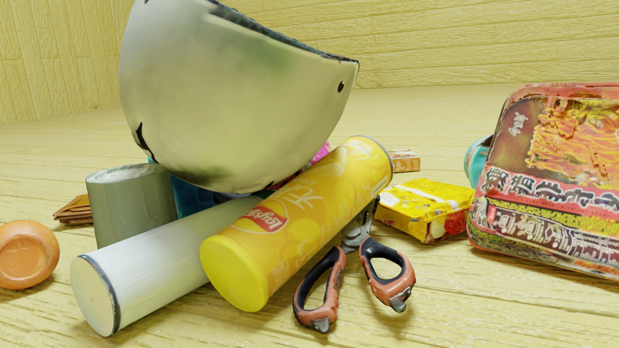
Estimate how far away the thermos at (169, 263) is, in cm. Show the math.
Edge pixels: (70, 266), (270, 193)
True size across the line of sight: about 20.3 cm
Size in the image = sqrt((270 - 70)^2 + (266 - 193)^2) = 213 px
Focal length: about 440 px
Distance = focal length * true size / size in the image = 440 * 20.3 / 213 = 41.9 cm
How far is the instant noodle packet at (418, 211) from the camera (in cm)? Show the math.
Edge pixels: (375, 211), (468, 211)
True size across the line of sight: about 10.8 cm
Size in the image = 468 - 375 = 93 px
Distance = focal length * true size / size in the image = 440 * 10.8 / 93 = 51.1 cm
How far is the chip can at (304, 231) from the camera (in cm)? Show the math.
Edge pixels: (217, 291), (372, 138)
True size across the line of sight: about 20.6 cm
Size in the image = sqrt((372 - 217)^2 + (291 - 138)^2) = 218 px
Distance = focal length * true size / size in the image = 440 * 20.6 / 218 = 41.6 cm
